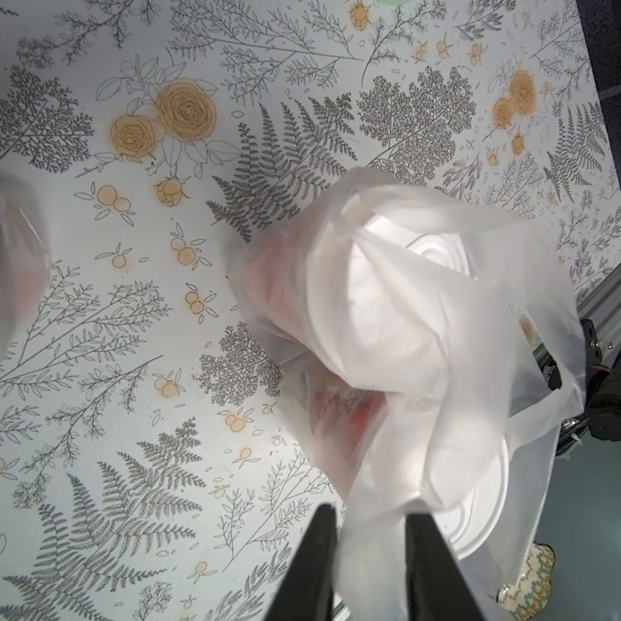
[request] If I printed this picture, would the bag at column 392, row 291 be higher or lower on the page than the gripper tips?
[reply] Higher.
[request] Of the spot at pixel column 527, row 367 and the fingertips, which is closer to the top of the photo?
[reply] The spot at pixel column 527, row 367.
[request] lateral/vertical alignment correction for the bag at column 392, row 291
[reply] Right: 0.011 m, up: 0.020 m.
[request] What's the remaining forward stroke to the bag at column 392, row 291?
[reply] Roughly 0.079 m.
